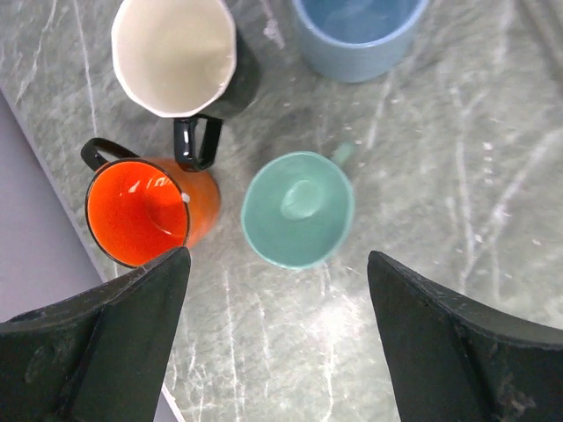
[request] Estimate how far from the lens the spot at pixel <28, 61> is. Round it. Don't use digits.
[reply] Thirty-five centimetres.
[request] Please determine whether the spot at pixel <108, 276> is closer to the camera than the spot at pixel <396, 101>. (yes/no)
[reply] No.
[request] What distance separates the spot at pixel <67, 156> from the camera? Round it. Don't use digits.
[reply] Thirty-six centimetres.
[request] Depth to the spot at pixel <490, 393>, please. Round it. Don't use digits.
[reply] Seven centimetres.
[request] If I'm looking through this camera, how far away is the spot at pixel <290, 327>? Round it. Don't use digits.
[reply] Thirty-six centimetres.
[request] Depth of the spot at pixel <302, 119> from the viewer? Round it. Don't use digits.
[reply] Thirty-two centimetres.
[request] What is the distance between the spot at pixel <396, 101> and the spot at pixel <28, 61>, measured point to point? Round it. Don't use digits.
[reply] Thirty-seven centimetres.
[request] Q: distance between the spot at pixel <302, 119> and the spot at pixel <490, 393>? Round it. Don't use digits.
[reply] Twenty-eight centimetres.
